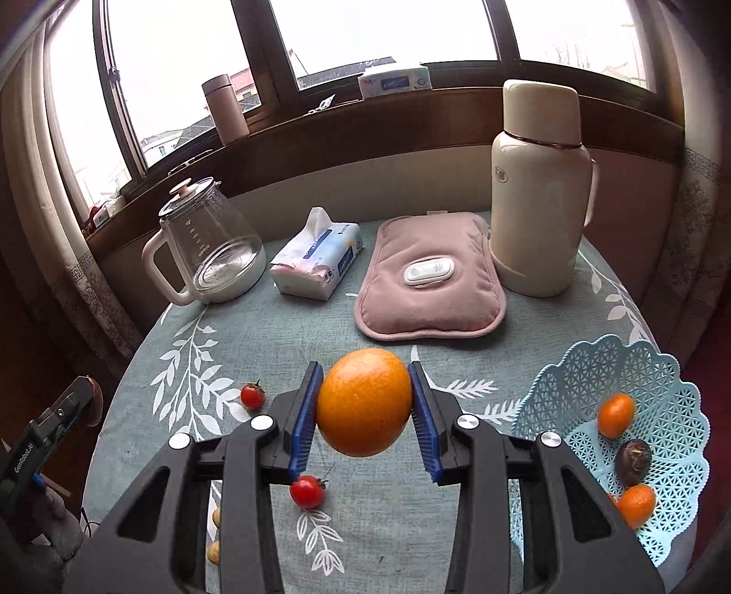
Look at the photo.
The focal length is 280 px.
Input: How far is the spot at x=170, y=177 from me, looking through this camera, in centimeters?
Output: Around 52.3 centimeters
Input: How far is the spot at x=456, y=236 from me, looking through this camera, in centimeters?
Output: Around 33.9 centimeters
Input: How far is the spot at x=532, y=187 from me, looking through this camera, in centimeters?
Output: Around 22.8 centimeters
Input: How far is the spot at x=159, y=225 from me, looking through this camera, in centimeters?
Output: Around 61.0 centimeters
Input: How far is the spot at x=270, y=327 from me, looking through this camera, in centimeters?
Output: Around 36.3 centimeters
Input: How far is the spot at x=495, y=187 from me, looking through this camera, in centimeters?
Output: Around 27.5 centimeters
